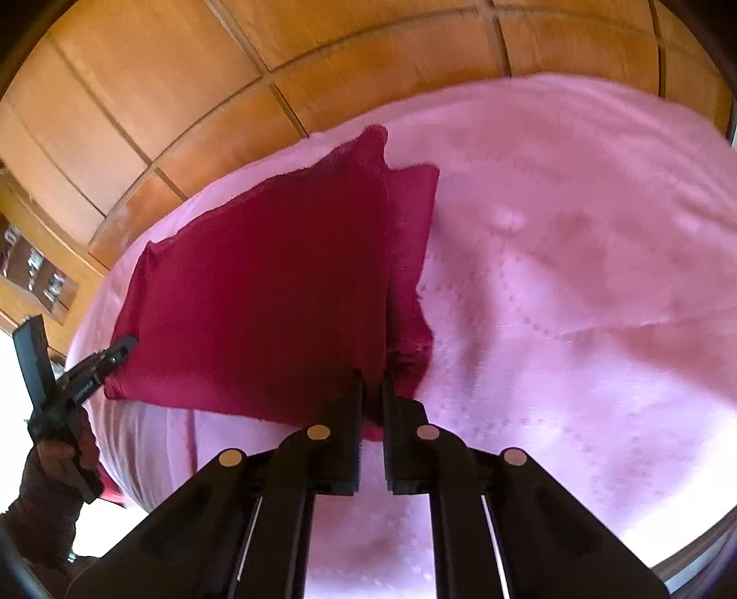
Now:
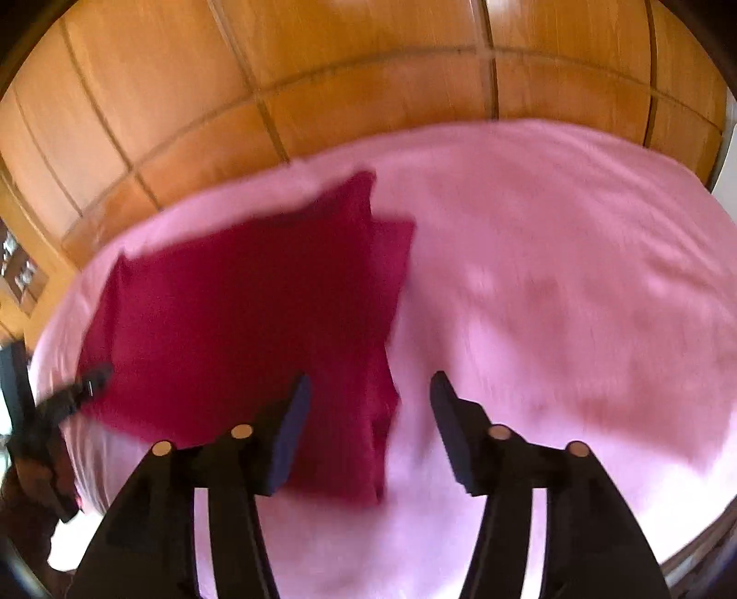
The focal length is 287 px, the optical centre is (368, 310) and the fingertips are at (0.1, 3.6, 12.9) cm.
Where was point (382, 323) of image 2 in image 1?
[409, 264]
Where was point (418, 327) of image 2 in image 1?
[450, 267]
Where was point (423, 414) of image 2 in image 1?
[461, 351]
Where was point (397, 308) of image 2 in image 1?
[428, 251]
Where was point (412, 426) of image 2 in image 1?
[450, 365]
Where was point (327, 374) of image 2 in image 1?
[352, 318]
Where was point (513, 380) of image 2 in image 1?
[555, 313]
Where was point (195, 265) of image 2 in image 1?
[218, 235]
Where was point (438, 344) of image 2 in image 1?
[473, 282]
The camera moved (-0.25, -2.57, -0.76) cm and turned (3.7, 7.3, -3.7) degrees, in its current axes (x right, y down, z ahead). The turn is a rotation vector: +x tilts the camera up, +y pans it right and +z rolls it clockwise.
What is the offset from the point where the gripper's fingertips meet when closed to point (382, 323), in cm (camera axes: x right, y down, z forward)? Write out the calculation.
Same point in image 1: (409, 264)
Lens distortion: small
Without the rotation = (409, 264) rotated by (-3.7, -7.3, 3.7) degrees = (374, 285)
Disparity in y = 285 - 323 = -38 px
Pixels from centre = 285 - 310 = -25 px
Depth = (focal length · move down - pixels from centre · move ahead) / disparity = (287 · (-2.57) - (-25) · (-0.76)) / (-38) = (-737.59 - 19) / (-38) = -756.59 / (-38) = 19.9 cm
Right of the camera = (x - centre x) · depth / focal length = (382 - 368) · 19.9 / 287 = 1.0 cm
Down from the camera = (y - centre y) · depth / focal length = (323 - 310) · 19.9 / 287 = 0.9 cm
From the fingertips = (right, down, depth) - fingertips = (1.0, 0.9, 19.9) - (0.1, 3.6, 12.9) = (0.9, -2.7, 7.0) cm
Between the fingers? no
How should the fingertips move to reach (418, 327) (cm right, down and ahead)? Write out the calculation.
Same point in image 1: (450, 267)
Lens distortion: small
Without the rotation = (450, 267) rotated by (-3.7, -7.3, 3.7) degrees = (413, 291)
Disparity in y = 291 - 327 = -36 px
Pixels from centre = 291 - 310 = -19 px
Depth = (focal length · move down - pixels from centre · move ahead) / disparity = (287 · (-2.57) - (-19) · (-0.76)) / (-36) = (-737.59 - 14.44) / (-36) = -752.03 / (-36) = 20.9 cm
Right of the camera = (x - centre x) · depth / focal length = (418 - 368) · 20.9 / 287 = 3.6 cm
Down from the camera = (y - centre y) · depth / focal length = (327 - 310) · 20.9 / 287 = 1.2 cm
From the fingertips = (right, down, depth) - fingertips = (3.6, 1.2, 20.9) - (0.1, 3.6, 12.9) = (3.5, -2.4, 8.0) cm
Between the fingers? no
